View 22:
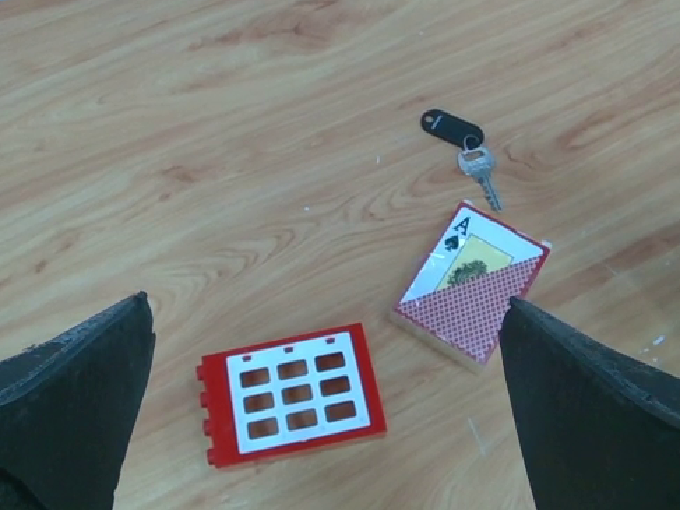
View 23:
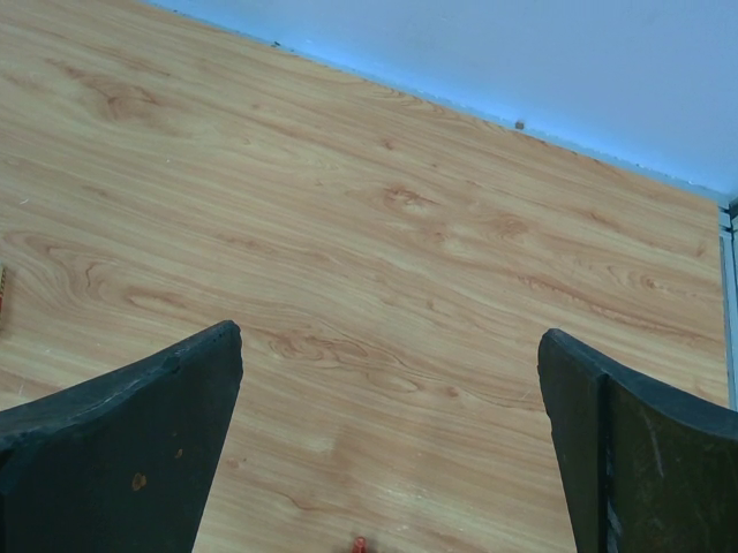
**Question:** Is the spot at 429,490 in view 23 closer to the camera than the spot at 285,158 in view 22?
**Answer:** yes

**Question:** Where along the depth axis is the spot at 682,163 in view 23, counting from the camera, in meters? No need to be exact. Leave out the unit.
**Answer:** 0.57

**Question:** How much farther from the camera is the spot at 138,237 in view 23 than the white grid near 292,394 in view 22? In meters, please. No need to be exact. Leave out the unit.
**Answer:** 0.12

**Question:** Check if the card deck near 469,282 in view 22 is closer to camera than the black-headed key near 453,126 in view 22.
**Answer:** yes

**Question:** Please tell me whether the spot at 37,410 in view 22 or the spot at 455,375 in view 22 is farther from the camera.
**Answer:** spot at 455,375 in view 22

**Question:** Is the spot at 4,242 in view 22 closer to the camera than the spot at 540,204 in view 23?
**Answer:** yes

